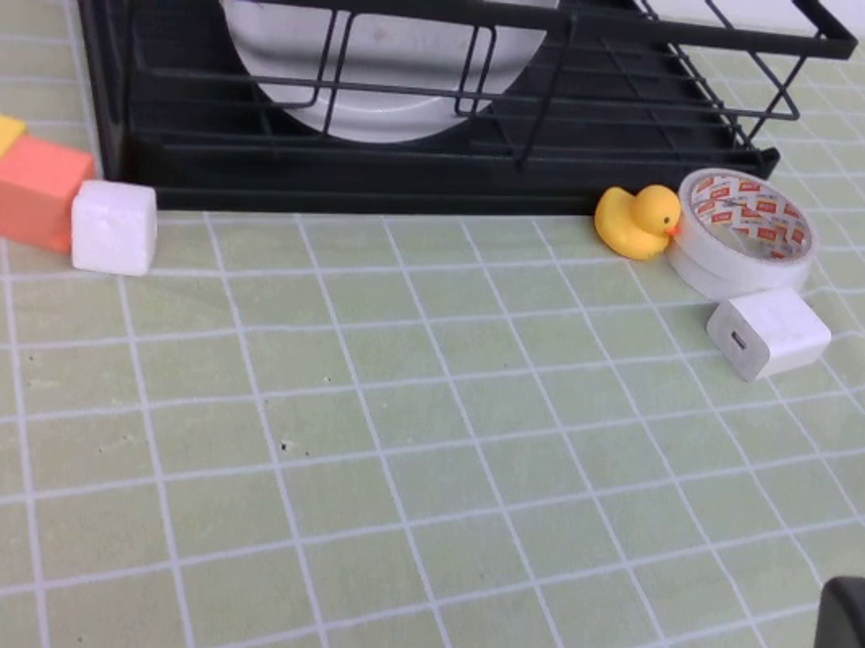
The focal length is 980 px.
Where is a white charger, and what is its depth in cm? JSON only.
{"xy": [768, 332], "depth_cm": 54.8}
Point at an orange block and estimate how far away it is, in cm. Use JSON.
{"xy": [44, 174], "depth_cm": 45.3}
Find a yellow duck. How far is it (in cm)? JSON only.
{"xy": [635, 227], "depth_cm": 58.9}
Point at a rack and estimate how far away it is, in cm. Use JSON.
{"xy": [535, 133], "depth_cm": 56.8}
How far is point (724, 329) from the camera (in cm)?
56.4
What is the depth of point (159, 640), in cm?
36.4
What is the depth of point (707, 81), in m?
0.732
